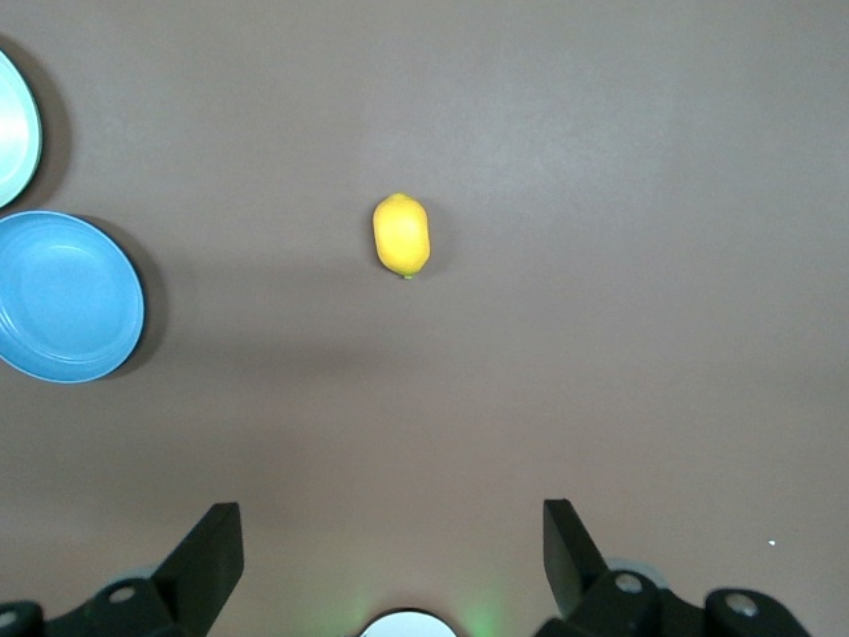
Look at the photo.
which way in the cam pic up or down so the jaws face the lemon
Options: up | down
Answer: up
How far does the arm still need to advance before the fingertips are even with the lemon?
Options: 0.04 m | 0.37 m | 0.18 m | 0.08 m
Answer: 0.37 m
